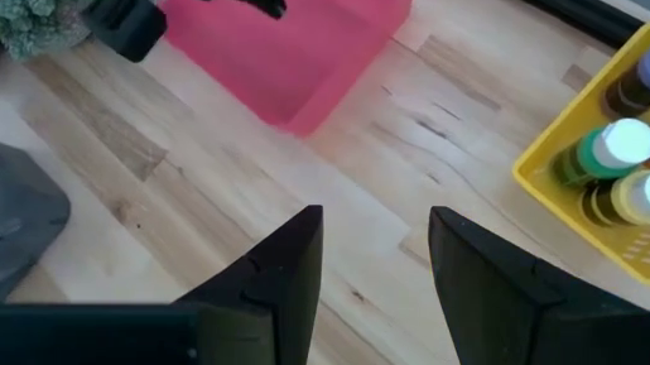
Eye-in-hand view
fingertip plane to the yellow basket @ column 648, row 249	0.149 metres
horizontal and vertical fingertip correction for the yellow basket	right: 0.206 metres, then down: 0.108 metres
